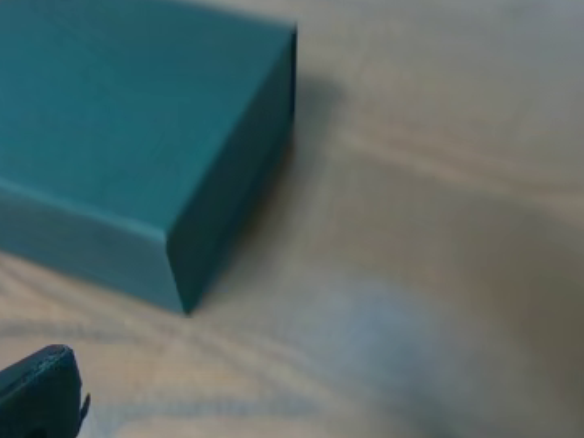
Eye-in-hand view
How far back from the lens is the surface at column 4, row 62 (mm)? 310 mm
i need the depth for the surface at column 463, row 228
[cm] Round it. 35 cm
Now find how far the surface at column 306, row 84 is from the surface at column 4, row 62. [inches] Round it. 9 in
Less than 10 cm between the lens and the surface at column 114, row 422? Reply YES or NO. NO
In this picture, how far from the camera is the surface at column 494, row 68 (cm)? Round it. 45 cm
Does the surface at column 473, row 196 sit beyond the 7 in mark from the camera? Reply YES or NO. YES
